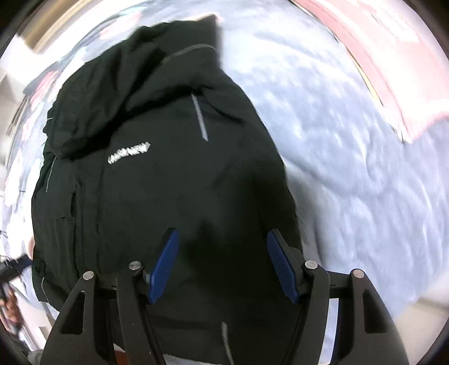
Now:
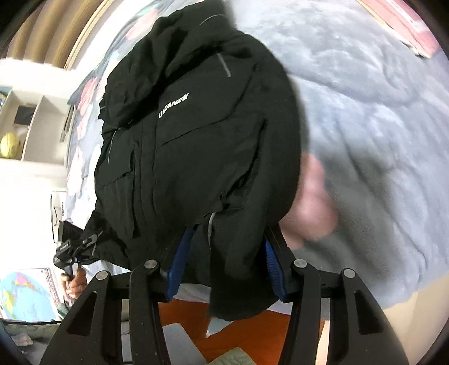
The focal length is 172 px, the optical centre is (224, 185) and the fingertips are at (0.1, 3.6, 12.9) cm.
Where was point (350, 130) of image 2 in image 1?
[325, 231]
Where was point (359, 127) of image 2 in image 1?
[333, 227]
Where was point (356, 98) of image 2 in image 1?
[336, 192]
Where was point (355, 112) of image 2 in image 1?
[333, 209]
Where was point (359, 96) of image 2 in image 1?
[338, 190]
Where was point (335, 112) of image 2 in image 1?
[314, 210]
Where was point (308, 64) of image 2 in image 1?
[297, 144]
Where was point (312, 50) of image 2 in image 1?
[304, 125]
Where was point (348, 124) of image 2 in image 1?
[324, 225]
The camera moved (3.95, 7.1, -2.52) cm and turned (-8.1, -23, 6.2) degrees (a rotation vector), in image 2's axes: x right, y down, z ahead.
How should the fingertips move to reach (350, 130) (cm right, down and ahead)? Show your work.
In image 1: (325, 231)
Lens distortion: too large to triangulate
Estimated depth ≈ 13.1 cm
Right of the camera ≈ 12.6 cm
Down from the camera ≈ -5.5 cm
From the fingertips = (right, down, depth) - fingertips = (12.6, -5.5, 13.1) - (0.1, 3.6, 12.9) = (12.5, -9.1, 0.2) cm
Would closing now pinch that exact spot? no
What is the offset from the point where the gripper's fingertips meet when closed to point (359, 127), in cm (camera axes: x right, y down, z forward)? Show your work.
In image 1: (333, 227)
Lens distortion: significant, but it mostly cancels in the depth
With the camera's turn undone = (333, 227) rotated by (8.1, 23, -6.2) degrees = (472, 193)
Parallax in x = 472 - 359 = 113 px
Pixels from centre = 472 - 224 = 248 px
Depth = (focal length × move right - pixels from centre × move ahead) / parallax = (172 × 3.95 - 248 × (-2.52)) / 113 = (679.4 - (-624.96)) / 113 = 1304.36 / 113 = 11.5 cm
Right of the camera ≈ 12.4 cm
Down from the camera ≈ -5.3 cm
From the fingertips = (right, down, depth) - fingertips = (12.4, -5.3, 11.5) - (0.1, 3.6, 12.9) = (12.3, -8.9, -1.4) cm
Would closing now pinch that exact spot? no
